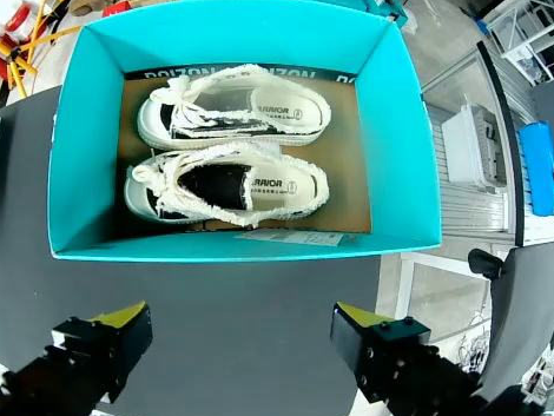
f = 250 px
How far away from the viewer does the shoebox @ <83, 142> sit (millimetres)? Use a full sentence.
The picture puts the shoebox @ <83, 142> at a depth of 221mm.
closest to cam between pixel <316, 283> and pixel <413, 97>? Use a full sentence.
Between pixel <316, 283> and pixel <413, 97>, the one closer to the camera is pixel <413, 97>.
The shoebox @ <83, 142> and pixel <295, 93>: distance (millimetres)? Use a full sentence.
A straight line from the shoebox @ <83, 142> to pixel <295, 93> would be 283mm long.
